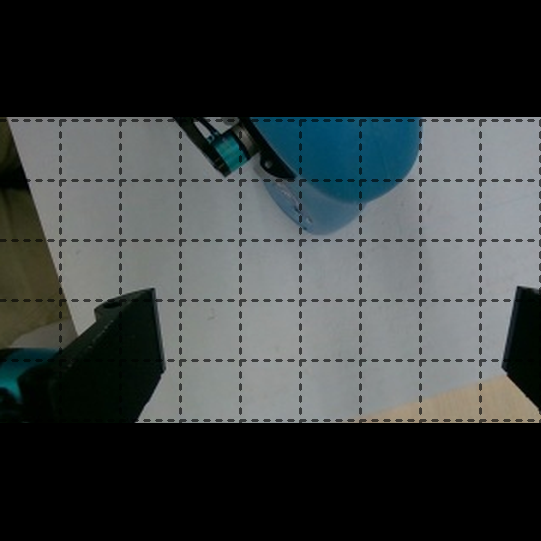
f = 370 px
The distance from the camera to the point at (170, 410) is 27.6cm.
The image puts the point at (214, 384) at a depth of 27.4cm.
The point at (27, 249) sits 41.7cm from the camera.
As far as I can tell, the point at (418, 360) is 26.4cm from the camera.
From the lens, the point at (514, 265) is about 26.0cm away.
